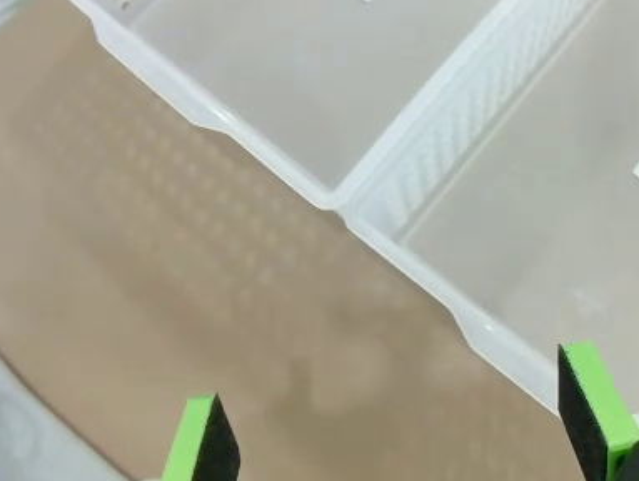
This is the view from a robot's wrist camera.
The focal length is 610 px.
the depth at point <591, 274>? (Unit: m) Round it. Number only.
0.28
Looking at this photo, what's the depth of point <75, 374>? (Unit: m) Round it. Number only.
0.31
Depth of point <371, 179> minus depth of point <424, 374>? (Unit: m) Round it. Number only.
-0.05
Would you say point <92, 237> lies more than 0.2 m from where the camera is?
Yep.
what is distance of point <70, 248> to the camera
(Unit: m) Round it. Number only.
0.33
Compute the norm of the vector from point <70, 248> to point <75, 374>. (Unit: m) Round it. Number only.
0.07
